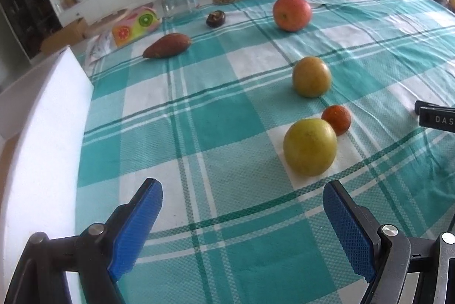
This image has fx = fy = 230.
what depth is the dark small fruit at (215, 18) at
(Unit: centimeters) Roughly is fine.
about 43 centimeters
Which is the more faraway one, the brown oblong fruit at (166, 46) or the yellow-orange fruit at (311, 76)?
the brown oblong fruit
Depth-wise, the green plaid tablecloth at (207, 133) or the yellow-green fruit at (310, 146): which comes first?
the yellow-green fruit
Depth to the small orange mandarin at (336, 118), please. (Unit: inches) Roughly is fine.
about 9 inches
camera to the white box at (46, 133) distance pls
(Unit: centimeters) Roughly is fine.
about 20 centimeters
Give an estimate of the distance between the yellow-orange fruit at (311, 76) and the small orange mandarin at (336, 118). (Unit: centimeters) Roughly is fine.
about 6 centimeters
